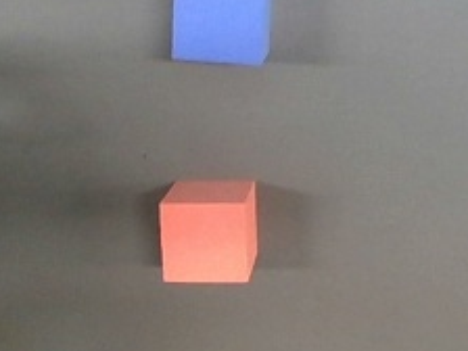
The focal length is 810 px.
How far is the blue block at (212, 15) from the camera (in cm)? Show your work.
Physical span ≈ 6.4 cm
Opposite edges: (174, 13), (269, 20)
Apparent span = √((269 - 174)² + (20 - 13)²) = 95 px
Distance = focal length × physical span / apparent span = 810 × 6.4 / 95 = 54.6 cm
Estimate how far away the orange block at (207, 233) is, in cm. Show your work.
Physical span ≈ 7.7 cm
Opposite edges: (207, 180), (207, 283)
Apparent span = 283 - 180 = 103 px
Distance = focal length × physical span / apparent span = 810 × 7.7 / 103 = 60.6 cm
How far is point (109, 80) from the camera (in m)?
0.617
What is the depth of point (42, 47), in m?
0.612
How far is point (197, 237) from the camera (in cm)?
58.0
